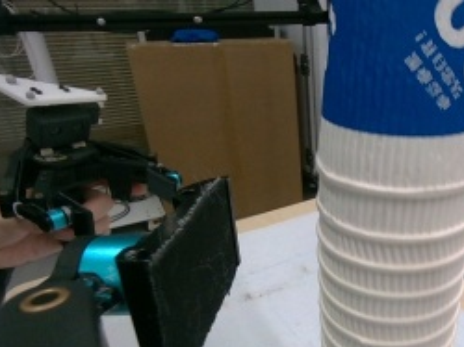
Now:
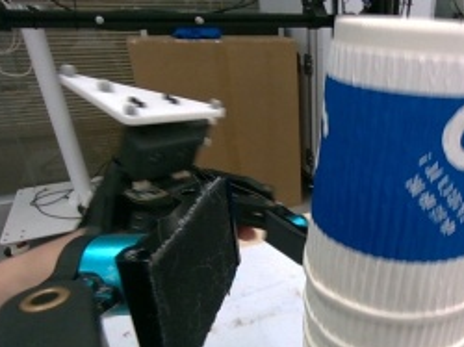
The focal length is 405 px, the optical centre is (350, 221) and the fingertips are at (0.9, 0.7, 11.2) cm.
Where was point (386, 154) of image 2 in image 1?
[387, 34]
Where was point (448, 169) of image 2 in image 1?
[441, 46]
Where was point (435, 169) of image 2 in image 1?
[429, 46]
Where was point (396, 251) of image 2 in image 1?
[399, 125]
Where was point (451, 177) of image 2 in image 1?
[444, 54]
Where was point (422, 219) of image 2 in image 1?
[420, 91]
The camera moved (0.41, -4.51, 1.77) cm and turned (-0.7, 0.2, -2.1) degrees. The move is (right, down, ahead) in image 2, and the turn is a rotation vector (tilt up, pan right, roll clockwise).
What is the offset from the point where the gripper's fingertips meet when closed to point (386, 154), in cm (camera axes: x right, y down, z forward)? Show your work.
Match in image 1: (387, 34)
Lens distortion: small
Without the rotation = (387, 34) rotated by (0.7, -0.2, 2.1) degrees = (393, 29)
Shift in y = 29 - 154 = -125 px
Pixels from centre = 29 - 221 = -192 px
Depth = (focal length · move down - pixels from centre · move ahead) / shift = (405 · (-4.51) - (-192) · 1.77) / (-125) = (-1826.55 - (-339.84)) / (-125) = -1486.71 / (-125) = 11.9 cm
Right of the camera = (x - centre x) · depth / focal length = (386 - 350) · 11.9 / 405 = 1.1 cm
Down from the camera = (y - centre y) · depth / focal length = (154 - 221) · 11.9 / 405 = -2.0 cm
From the fingertips = (right, down, depth) - fingertips = (1.1, -2.0, 11.9) - (0.9, 0.7, 11.2) = (0.2, -2.7, 0.7) cm
Would the fingertips close on that exact spot? no
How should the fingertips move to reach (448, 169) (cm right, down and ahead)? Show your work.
Match in image 1: (441, 46)
Lens distortion: small
Without the rotation = (441, 46) rotated by (0.7, -0.2, 2.1) degrees = (446, 44)
Shift in y = 44 - 169 = -125 px
Pixels from centre = 44 - 221 = -177 px
Depth = (focal length · move down - pixels from centre · move ahead) / shift = (405 · (-4.51) - (-177) · 1.77) / (-125) = (-1826.55 - (-313.29)) / (-125) = -1513.26 / (-125) = 12.1 cm
Right of the camera = (x - centre x) · depth / focal length = (448 - 350) · 12.1 / 405 = 2.9 cm
Down from the camera = (y - centre y) · depth / focal length = (169 - 221) · 12.1 / 405 = -1.6 cm
From the fingertips = (right, down, depth) - fingertips = (2.9, -1.6, 12.1) - (0.9, 0.7, 11.2) = (2.0, -2.3, 0.9) cm
Would the fingertips close on that exact spot? no
